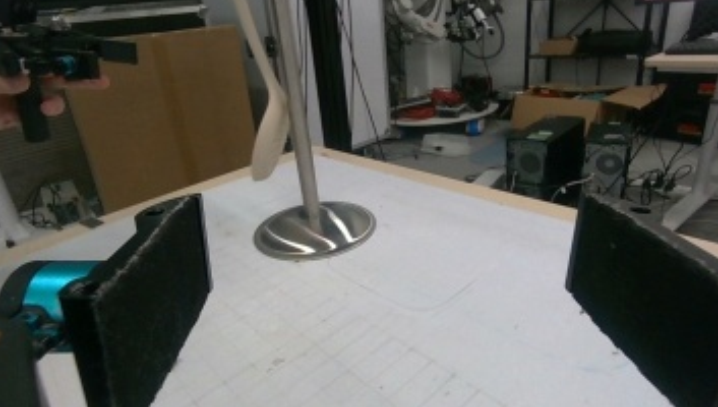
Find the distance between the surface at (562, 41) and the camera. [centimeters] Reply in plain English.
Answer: The surface at (562, 41) is at a depth of 290.5 centimeters.
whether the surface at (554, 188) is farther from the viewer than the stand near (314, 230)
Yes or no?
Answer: yes
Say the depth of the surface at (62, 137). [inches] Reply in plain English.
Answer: Looking through the camera, the surface at (62, 137) is about 96.4 inches away.
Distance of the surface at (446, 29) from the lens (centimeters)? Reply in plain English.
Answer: The camera is separated from the surface at (446, 29) by 323.3 centimeters.
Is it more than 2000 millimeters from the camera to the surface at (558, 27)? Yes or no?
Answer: yes
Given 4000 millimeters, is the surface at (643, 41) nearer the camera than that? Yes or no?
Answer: yes
